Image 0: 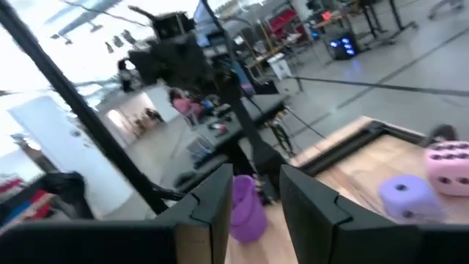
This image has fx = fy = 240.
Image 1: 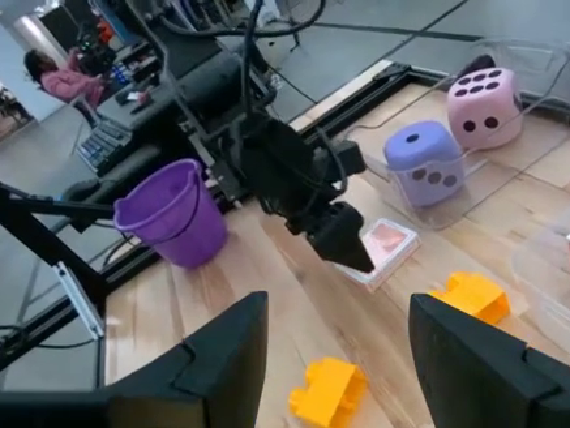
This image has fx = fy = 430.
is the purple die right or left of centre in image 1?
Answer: right
